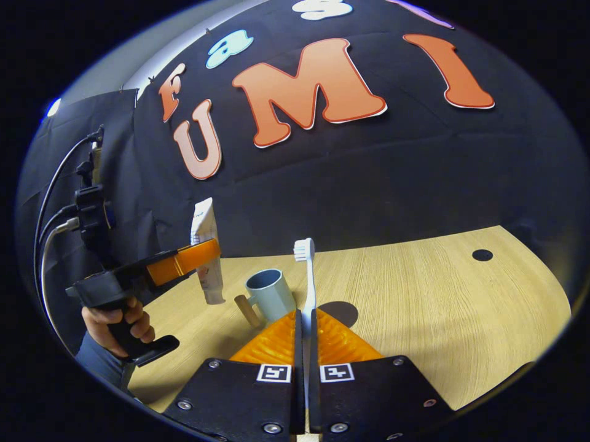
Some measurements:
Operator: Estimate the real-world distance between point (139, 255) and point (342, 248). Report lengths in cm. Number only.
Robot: 95.6
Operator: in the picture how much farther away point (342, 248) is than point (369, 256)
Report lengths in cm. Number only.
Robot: 8.5
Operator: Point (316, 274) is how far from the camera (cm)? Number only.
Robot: 46.9
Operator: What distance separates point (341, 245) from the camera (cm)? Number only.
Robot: 55.7
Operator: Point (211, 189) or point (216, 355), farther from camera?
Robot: point (211, 189)
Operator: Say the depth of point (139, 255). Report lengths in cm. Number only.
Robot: 75.0
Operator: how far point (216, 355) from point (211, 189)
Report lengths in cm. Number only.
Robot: 59.4
